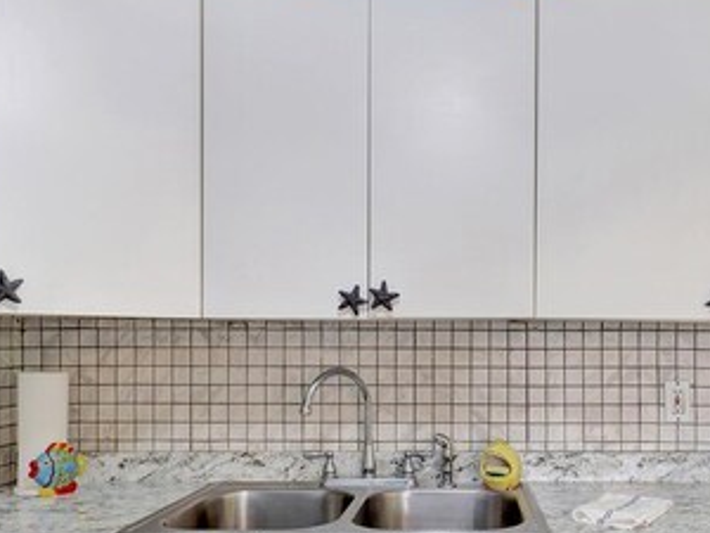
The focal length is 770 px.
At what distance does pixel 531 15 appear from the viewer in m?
1.88

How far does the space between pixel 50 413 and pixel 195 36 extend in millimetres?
1023

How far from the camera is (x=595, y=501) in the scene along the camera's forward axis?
178 centimetres

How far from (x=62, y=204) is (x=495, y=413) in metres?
1.21

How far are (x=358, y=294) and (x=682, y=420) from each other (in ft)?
3.27

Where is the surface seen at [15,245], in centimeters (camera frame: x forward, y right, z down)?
(178, -72, -4)

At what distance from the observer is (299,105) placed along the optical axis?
1.95 meters

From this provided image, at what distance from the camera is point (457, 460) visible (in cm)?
211

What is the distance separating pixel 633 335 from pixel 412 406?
662 mm

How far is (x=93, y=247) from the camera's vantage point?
1.85m

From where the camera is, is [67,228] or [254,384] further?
[254,384]

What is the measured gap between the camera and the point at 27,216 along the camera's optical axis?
179 centimetres

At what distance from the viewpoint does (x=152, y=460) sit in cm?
224

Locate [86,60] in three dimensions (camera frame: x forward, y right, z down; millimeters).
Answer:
(1874, -590, -455)

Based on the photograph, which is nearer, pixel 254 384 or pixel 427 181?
pixel 427 181

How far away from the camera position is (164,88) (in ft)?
6.42

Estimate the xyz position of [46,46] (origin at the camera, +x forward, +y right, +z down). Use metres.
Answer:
(1.84, -0.66, -0.47)

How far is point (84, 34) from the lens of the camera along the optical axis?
188 cm

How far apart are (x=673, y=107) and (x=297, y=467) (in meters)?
1.39

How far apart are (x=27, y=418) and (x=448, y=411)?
1.10 m
